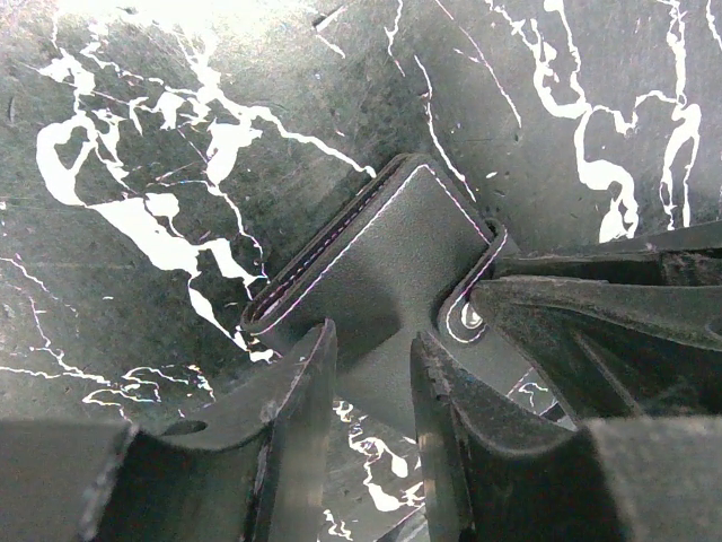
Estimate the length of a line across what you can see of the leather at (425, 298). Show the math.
True span ≈ 7.4 cm
Opposite edges: (337, 389), (492, 231)
Span in pixels = √((492 − 337)² + (389 − 231)²) = 221 px
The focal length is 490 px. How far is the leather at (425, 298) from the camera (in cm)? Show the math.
Distance = focal length × true span ÷ span in pixels = 490 × 7.4 ÷ 221 = 16.4 cm
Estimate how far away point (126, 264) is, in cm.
13.5
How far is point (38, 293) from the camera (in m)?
0.128
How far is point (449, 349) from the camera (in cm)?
17.2
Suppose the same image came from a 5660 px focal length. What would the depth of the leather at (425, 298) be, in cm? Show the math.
Distance = focal length × true span ÷ span in pixels = 5660 × 7.4 ÷ 221 = 189.5 cm
